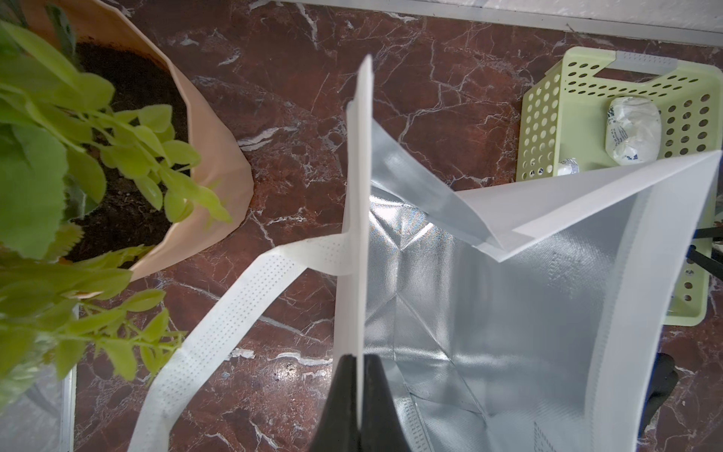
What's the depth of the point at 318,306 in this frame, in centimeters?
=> 36.4 centimeters
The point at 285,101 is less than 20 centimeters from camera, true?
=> nope
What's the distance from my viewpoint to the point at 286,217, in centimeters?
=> 36.0 centimeters
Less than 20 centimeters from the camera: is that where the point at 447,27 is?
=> nope
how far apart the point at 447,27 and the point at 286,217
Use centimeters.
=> 35.3 centimeters
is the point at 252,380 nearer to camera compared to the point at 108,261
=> nope
